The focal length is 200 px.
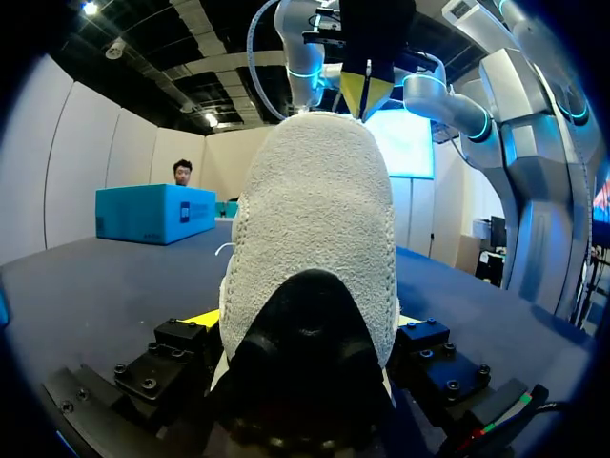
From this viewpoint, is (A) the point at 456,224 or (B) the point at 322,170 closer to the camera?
(B) the point at 322,170

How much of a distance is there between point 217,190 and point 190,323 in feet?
9.040

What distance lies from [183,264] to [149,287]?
102 mm

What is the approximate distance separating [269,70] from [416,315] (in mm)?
4306

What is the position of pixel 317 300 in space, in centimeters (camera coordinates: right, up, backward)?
(0.4, -1.8, -5.3)

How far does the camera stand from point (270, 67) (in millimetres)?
2837

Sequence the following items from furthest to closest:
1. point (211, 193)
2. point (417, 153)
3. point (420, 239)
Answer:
point (420, 239) → point (417, 153) → point (211, 193)

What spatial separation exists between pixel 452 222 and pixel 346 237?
311.6 centimetres

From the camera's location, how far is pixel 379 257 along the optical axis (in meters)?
0.063

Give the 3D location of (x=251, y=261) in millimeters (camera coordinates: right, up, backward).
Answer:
(-16, -9, -62)

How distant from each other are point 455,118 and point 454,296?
0.467 m

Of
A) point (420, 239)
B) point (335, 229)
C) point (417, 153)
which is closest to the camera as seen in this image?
point (335, 229)

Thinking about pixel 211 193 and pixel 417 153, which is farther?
pixel 417 153

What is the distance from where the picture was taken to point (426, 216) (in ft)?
7.264

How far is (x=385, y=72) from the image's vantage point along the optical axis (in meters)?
0.120

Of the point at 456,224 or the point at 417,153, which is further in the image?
the point at 456,224

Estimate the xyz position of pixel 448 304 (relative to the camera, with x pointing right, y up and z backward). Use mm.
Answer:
(178, -87, -189)

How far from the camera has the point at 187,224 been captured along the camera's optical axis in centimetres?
49.6

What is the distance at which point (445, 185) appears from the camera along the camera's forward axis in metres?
2.290

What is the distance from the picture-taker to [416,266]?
36.3cm

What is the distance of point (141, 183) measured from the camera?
1816 mm

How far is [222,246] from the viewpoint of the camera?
1.357 feet

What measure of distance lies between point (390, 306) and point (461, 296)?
251 mm
